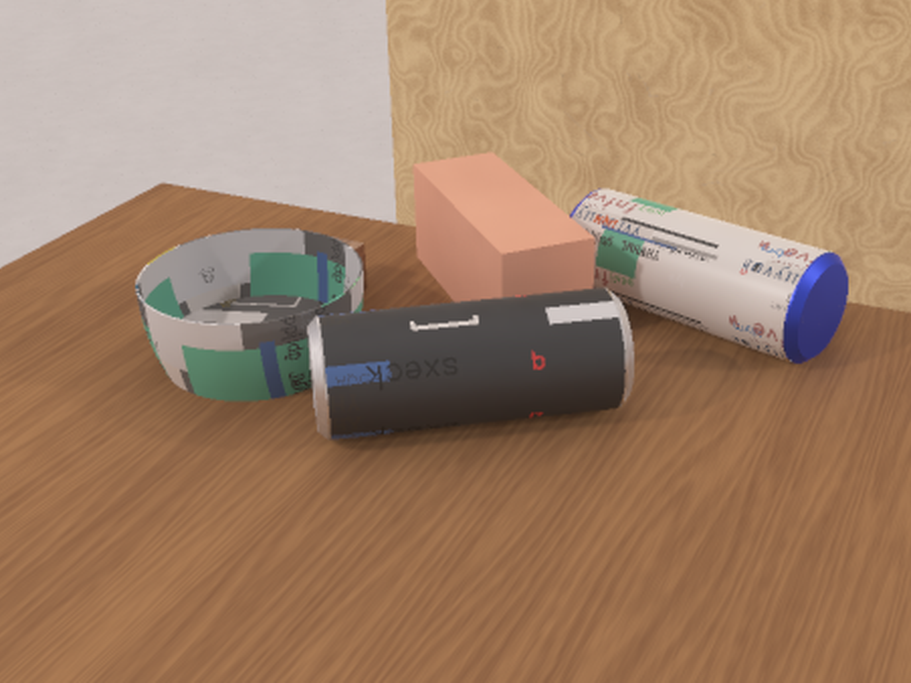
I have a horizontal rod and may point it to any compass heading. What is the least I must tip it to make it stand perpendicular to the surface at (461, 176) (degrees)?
approximately 90°

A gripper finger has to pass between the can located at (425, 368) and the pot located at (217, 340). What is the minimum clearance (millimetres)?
approximately 5 mm

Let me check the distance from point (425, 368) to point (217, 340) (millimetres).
approximately 99 mm

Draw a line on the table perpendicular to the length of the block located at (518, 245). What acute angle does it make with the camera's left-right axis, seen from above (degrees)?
approximately 19°

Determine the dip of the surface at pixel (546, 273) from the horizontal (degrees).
approximately 90°

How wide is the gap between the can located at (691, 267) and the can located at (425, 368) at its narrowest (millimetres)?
approximately 47 mm

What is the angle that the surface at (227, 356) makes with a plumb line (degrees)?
approximately 7°

